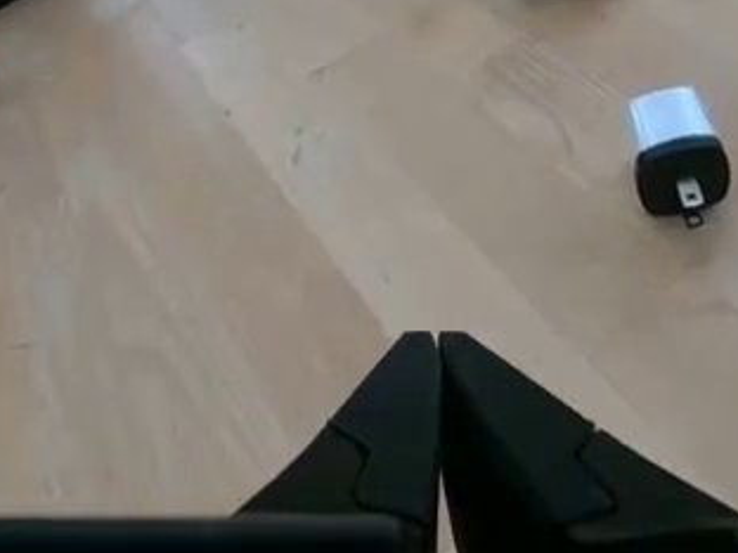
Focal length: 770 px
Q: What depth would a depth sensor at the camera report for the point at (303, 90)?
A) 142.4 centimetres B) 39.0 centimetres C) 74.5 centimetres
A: B
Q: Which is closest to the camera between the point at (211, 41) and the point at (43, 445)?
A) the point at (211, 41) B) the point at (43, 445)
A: B
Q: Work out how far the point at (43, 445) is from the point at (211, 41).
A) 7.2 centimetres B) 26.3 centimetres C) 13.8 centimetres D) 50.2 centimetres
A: B
